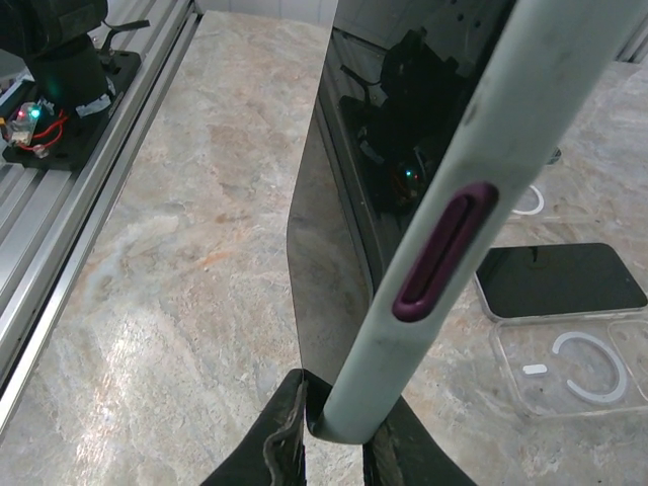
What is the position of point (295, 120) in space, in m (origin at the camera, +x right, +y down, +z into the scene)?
(-0.037, -0.137, 0.444)

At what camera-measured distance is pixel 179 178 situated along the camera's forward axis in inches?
14.69

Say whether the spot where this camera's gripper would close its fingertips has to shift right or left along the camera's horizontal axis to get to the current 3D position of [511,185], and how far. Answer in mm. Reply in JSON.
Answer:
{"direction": "right", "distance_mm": 19}

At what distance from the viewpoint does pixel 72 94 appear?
0.379 meters

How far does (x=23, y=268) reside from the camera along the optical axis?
30.4cm

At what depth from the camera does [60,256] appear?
0.316 metres

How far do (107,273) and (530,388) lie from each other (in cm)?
33.1

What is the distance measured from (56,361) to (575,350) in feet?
1.250

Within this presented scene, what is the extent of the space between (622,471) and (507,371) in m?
0.089

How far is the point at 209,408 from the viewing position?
0.842ft

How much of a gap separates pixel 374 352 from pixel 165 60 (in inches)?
21.76

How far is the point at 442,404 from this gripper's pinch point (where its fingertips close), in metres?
0.211

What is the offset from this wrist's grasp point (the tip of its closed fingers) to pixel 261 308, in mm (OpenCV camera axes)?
(-53, 15, 209)

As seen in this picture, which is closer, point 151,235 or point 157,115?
point 151,235

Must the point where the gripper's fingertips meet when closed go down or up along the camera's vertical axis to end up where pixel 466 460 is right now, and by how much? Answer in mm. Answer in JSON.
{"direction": "down", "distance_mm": 106}

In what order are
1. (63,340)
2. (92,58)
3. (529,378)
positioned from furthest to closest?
1. (92,58)
2. (529,378)
3. (63,340)

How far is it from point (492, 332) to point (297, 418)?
281mm

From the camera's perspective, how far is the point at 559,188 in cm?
42.4

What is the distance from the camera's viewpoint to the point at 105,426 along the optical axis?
244 mm

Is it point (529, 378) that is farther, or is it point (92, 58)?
point (92, 58)

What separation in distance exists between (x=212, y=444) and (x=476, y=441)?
0.172 metres

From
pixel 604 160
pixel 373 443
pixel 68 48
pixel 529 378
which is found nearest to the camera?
pixel 373 443

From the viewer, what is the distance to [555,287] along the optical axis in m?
0.334

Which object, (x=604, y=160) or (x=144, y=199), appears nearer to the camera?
(x=144, y=199)

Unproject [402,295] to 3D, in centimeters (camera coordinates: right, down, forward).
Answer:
(1.0, 0.7, 5.4)

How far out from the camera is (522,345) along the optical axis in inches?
12.13

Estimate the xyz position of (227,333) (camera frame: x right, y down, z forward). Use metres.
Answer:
(-0.073, 0.066, 0.288)
